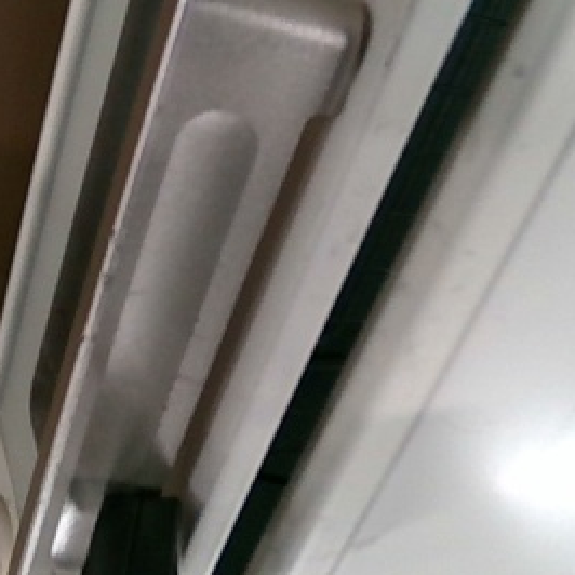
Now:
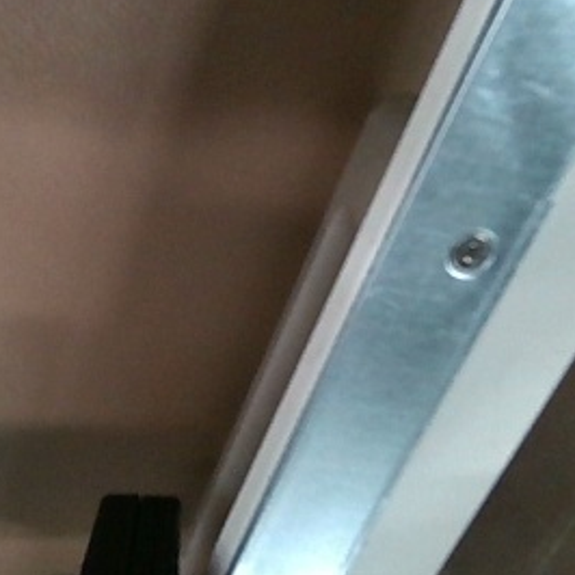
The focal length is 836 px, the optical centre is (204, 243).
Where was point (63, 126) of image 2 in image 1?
out of view
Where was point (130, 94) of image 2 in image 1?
out of view
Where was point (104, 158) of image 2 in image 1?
out of view
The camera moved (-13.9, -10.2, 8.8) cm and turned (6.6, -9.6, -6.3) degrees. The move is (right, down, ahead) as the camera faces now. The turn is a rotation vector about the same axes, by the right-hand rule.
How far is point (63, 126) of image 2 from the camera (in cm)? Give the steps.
In image 1: out of view, so can't triangulate
Depth by eye ≈ 12.9 cm
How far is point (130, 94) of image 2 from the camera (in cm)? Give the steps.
In image 1: out of view, so can't triangulate
Depth by eye ≈ 12.9 cm
